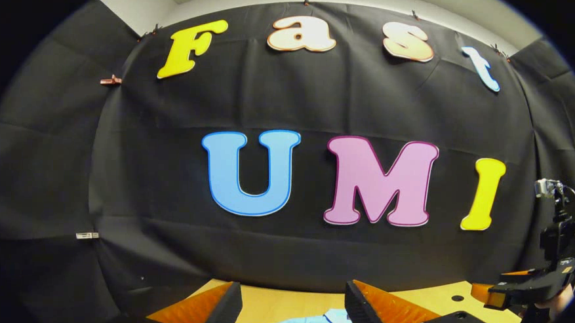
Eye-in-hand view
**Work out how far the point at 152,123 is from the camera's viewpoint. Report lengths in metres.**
Around 0.707m.

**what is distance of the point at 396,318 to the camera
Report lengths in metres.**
Close to 0.068m.

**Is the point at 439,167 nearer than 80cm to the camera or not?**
yep

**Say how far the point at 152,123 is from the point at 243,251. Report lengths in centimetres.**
Close to 66.4cm.

